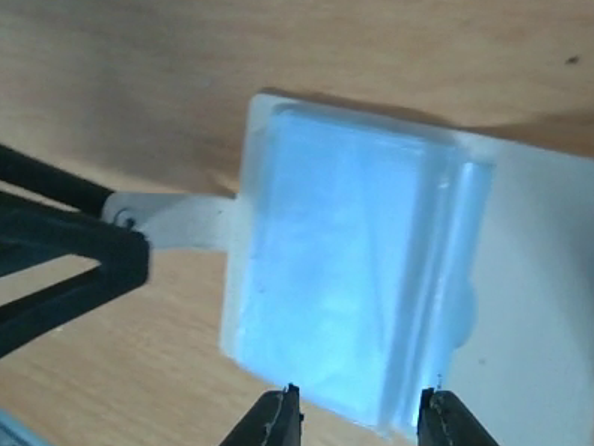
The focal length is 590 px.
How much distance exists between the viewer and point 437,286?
18.7cm

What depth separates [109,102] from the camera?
26.8 centimetres

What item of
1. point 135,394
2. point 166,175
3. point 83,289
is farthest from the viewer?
point 135,394

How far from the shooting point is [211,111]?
0.23m

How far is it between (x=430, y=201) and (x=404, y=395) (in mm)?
67

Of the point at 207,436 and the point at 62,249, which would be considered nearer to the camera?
the point at 62,249

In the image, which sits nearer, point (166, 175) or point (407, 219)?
point (407, 219)

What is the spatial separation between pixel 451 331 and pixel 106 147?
0.17 m

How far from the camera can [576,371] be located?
0.17 m

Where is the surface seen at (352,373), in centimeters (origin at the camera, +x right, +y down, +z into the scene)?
(1.9, 5.0, 19.8)

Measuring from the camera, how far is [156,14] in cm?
24.6

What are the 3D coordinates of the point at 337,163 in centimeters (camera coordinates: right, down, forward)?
(1.4, -1.9, 19.3)

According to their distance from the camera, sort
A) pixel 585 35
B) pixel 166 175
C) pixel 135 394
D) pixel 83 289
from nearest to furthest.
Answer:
pixel 585 35 → pixel 83 289 → pixel 166 175 → pixel 135 394

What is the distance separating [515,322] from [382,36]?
3.95 inches

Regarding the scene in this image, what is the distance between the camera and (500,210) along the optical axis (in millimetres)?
173

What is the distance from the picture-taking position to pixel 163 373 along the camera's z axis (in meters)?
0.27

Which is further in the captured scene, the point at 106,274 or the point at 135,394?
the point at 135,394

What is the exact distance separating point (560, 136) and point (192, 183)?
0.473ft

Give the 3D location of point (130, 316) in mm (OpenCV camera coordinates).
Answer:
(-74, 42, 275)

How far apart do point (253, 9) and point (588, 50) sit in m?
0.12

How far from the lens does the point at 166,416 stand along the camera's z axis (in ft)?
0.88

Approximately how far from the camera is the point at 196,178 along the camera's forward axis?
243 mm

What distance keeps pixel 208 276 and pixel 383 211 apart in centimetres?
8.9
